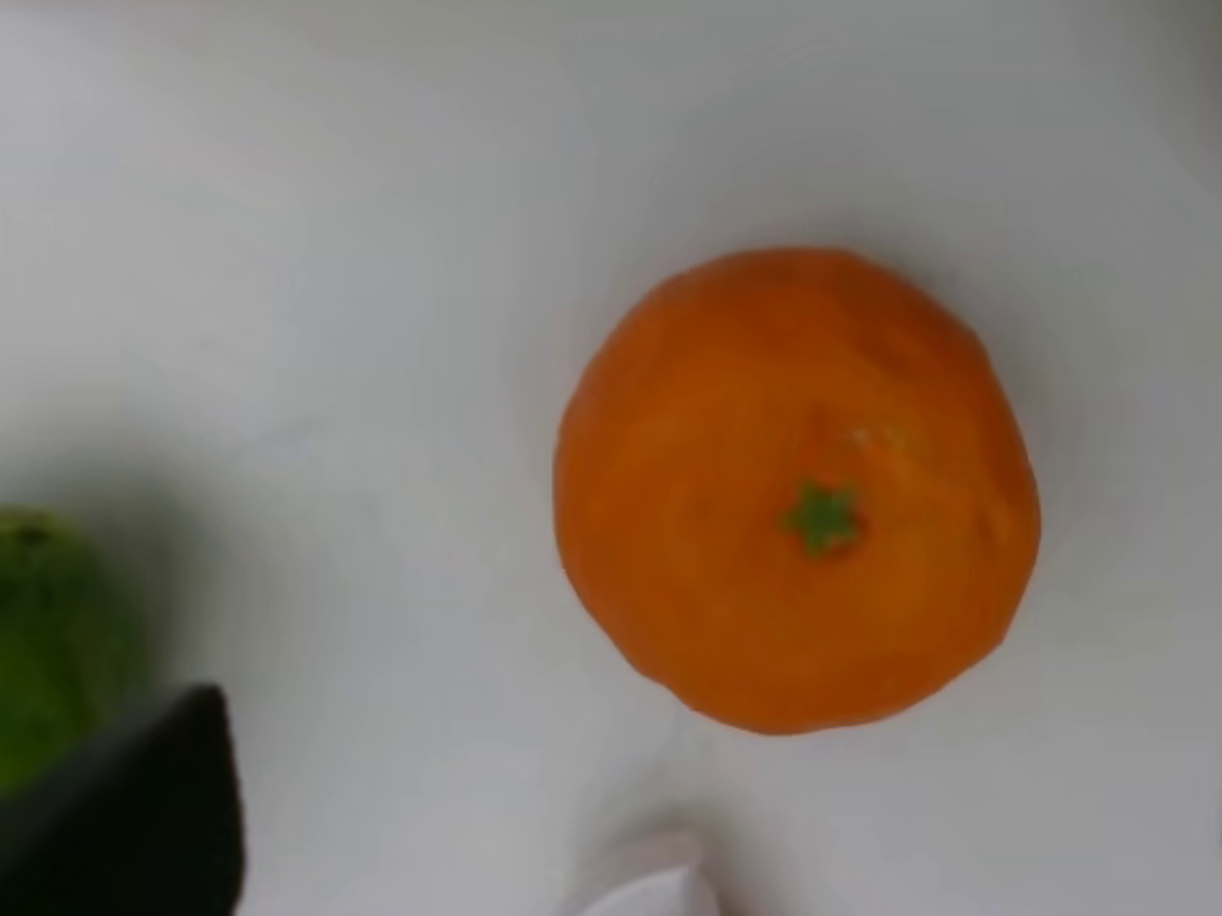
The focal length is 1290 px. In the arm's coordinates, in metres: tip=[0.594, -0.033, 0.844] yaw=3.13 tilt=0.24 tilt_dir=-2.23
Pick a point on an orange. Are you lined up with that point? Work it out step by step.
Orange: at (798, 490)
Where the gripper would land: (649, 527)
Gap right in the picture ~ 0.021 m
Gap up in the picture ~ 0.005 m
Picture right, in the arm's axes = (cos(yaw), sin(yaw)) = (cos(3.13), sin(3.13)) = (-1.000, 0.012)
Picture up, in the arm's axes = (-sin(yaw), cos(yaw)) = (-0.012, -1.000)
Move = gap right * picture right + gap up * picture up = 0.021 * (-1.000, 0.012) + 0.005 * (-0.012, -1.000) = (-0.021, -0.005) m
New position = tip + move = (0.594, -0.033) + (-0.021, -0.005) = (0.573, -0.038) m
Distance to move = sqrt((-0.021)**2 + (-0.005)**2) = 0.022 m
Lined up (within 0.02 m)? 0.022 >= 0.02, so no
